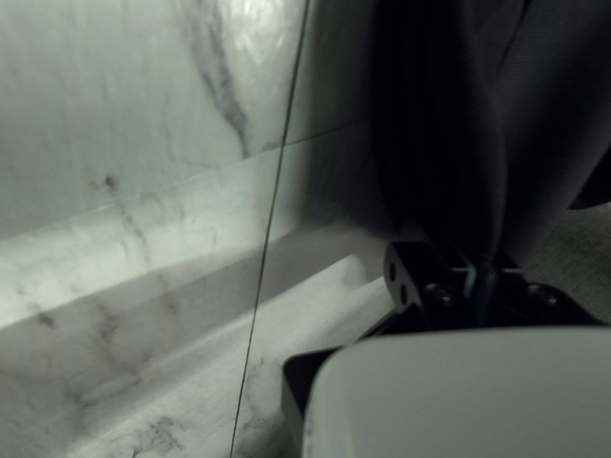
- the garment at pixel (481, 119) distance from viewpoint: 4.8in
- the surface at (339, 209) distance from viewpoint: 6.7in
- the surface at (242, 159) distance from viewpoint: 4.6in
- the surface at (177, 181) distance from viewpoint: 4.2in
- the surface at (35, 308) distance from viewpoint: 4.1in
- the surface at (440, 112) distance from viewpoint: 4.9in
